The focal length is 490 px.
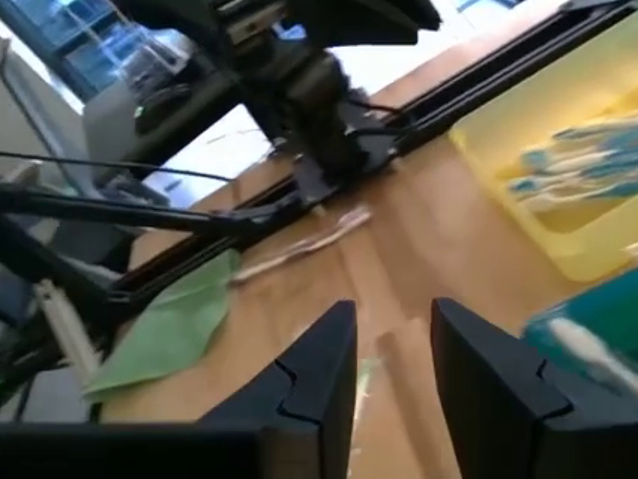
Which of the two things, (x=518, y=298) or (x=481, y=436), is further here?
(x=518, y=298)

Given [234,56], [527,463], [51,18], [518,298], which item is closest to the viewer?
[527,463]

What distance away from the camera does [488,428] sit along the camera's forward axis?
0.234ft

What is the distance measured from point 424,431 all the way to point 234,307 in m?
0.27

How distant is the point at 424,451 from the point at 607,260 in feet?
0.59

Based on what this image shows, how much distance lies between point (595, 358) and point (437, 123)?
36.6 centimetres

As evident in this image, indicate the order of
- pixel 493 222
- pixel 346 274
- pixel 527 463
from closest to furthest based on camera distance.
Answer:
pixel 527 463
pixel 493 222
pixel 346 274

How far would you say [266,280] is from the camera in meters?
0.55

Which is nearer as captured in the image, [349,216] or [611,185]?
[611,185]

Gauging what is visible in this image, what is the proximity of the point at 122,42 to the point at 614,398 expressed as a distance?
383.9cm

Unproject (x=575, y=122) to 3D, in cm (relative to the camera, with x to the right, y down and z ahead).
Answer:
(24.7, -11.3, 44.6)

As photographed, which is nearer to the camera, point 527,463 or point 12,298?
point 527,463

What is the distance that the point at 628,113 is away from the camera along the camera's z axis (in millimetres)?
416

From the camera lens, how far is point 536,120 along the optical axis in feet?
1.48

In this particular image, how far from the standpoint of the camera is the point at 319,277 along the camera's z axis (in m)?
0.51

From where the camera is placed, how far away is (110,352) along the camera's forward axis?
0.61 meters

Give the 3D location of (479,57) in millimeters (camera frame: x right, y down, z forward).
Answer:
(211, -239, 619)

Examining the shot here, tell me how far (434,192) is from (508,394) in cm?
44.9

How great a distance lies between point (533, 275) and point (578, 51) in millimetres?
225

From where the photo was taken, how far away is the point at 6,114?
10.215 ft

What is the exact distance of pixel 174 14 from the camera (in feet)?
1.87

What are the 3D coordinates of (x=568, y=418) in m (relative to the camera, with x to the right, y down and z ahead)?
(0.029, 0.021, 0.055)

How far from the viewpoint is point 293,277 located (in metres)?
0.53
